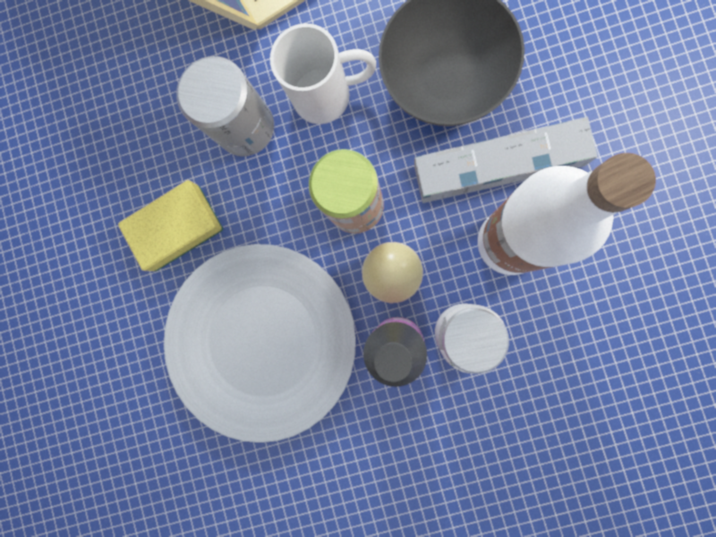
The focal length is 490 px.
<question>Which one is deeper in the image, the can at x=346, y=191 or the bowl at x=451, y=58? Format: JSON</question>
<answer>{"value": "bowl"}</answer>
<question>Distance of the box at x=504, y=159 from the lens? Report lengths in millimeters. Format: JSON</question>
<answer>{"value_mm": 532}</answer>
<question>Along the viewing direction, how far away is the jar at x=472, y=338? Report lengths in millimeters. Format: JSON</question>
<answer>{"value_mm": 469}</answer>
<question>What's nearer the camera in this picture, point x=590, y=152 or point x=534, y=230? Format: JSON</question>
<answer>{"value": "point x=534, y=230"}</answer>
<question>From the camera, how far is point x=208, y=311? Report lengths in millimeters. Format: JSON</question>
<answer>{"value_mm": 589}</answer>
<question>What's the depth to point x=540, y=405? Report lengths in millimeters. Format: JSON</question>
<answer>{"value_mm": 551}</answer>
